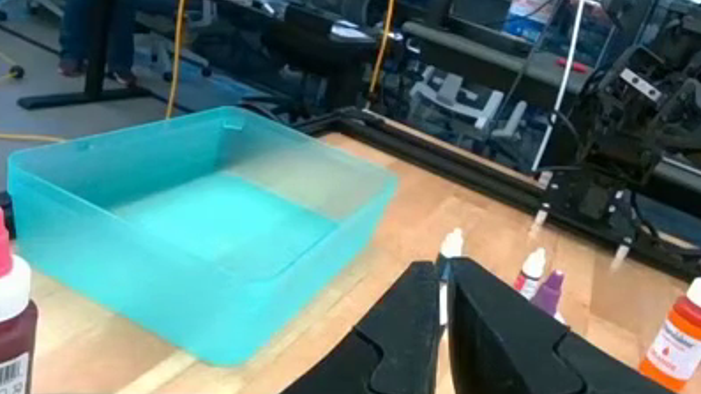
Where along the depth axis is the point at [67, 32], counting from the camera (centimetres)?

316.7 cm

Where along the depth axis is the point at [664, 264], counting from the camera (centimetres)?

68.4 cm

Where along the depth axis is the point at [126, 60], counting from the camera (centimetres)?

325.7 cm

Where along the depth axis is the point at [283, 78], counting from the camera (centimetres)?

379.1 cm

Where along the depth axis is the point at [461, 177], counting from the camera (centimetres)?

77.4 cm

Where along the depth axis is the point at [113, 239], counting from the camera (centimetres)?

32.9 cm

